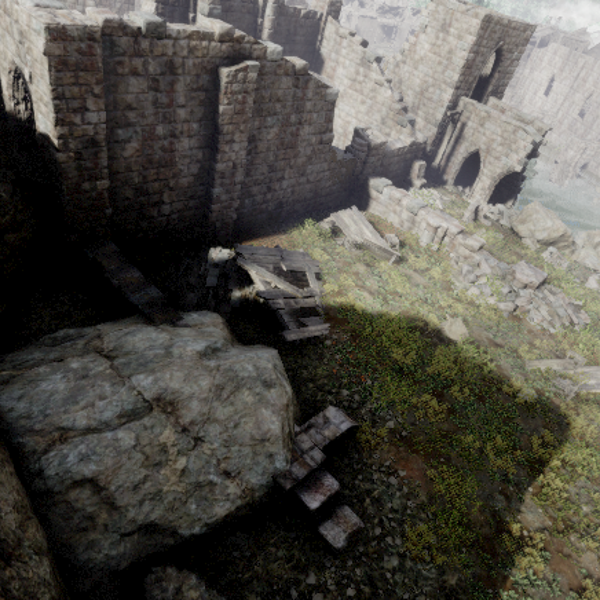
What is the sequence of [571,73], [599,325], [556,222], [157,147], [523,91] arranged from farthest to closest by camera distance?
1. [523,91]
2. [571,73]
3. [556,222]
4. [599,325]
5. [157,147]

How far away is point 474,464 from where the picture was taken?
11.3 metres

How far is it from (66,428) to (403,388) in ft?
27.8

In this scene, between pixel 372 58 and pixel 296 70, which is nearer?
pixel 296 70

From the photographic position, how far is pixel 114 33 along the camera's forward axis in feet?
36.9

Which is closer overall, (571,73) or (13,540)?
(13,540)

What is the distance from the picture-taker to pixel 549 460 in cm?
1183

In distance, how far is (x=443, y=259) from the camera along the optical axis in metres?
20.4

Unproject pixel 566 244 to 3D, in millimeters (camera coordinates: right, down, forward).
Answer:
(15486, -3231, 24914)

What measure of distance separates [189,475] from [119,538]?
1.54 metres

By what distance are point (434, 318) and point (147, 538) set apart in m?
11.7

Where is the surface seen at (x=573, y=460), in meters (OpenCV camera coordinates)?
(7.62, 4.46, 11.98)

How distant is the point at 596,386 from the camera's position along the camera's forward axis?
14.3 meters

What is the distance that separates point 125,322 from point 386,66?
1124 inches

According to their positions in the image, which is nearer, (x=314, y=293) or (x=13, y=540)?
(x=13, y=540)

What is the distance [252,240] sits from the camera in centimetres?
1864

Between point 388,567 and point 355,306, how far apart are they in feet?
28.6

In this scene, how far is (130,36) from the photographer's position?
11.6 meters

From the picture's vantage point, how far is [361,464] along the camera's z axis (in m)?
10.8

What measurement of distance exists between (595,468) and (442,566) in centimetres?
579

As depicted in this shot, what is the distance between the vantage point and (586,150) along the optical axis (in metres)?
47.4

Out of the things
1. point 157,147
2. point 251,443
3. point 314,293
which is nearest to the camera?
point 251,443

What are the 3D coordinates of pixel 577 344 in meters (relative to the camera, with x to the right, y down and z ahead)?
(10.75, 1.73, 16.61)
